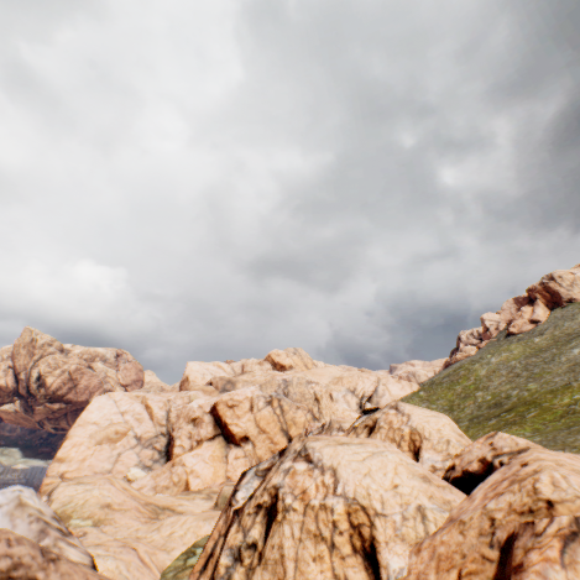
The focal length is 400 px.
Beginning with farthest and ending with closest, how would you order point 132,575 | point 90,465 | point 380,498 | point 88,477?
point 90,465 → point 88,477 → point 132,575 → point 380,498

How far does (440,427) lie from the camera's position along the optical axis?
3013cm

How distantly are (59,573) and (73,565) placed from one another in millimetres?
410

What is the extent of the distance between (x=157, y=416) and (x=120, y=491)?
46125mm

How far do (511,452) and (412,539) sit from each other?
7402 millimetres

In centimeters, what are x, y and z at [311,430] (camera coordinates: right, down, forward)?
(328, 1949, 5568)

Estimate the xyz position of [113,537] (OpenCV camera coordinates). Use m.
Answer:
(-9.74, 13.92, 24.14)

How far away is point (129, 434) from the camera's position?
77.0m

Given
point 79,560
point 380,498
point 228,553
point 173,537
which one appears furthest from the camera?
point 173,537

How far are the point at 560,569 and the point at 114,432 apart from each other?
258 feet

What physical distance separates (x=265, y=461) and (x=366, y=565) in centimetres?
1066

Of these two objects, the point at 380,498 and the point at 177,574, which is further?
the point at 177,574

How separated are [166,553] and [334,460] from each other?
11.6 meters

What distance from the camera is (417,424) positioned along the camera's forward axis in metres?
30.1

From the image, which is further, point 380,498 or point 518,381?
point 518,381

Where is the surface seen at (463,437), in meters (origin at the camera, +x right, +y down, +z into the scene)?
(13.44, 11.36, 29.96)

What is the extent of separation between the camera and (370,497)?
1605 cm

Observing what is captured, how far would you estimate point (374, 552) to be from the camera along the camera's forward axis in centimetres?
1461

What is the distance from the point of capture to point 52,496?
110 feet

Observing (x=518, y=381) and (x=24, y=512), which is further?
(x=518, y=381)

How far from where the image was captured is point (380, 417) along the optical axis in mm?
33367

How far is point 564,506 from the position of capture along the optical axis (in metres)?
10.6

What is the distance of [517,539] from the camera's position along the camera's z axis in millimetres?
10355
